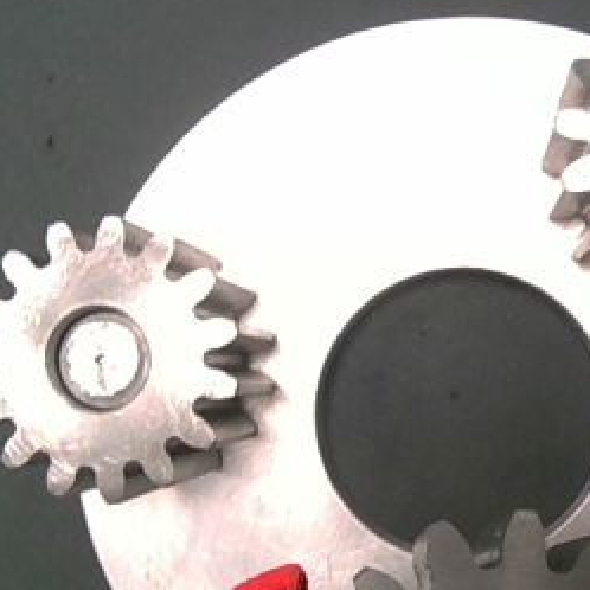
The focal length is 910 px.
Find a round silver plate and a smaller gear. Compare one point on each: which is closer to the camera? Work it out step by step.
Round silver plate: pixel (368, 167), depth ≈ 15.7 cm
Smaller gear: pixel (119, 356), depth ≈ 13.3 cm
Compare the depths: 13.3 < 15.7
Answer: smaller gear
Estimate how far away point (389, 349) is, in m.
0.162
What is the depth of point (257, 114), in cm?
15.7
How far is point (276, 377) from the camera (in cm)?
15.6
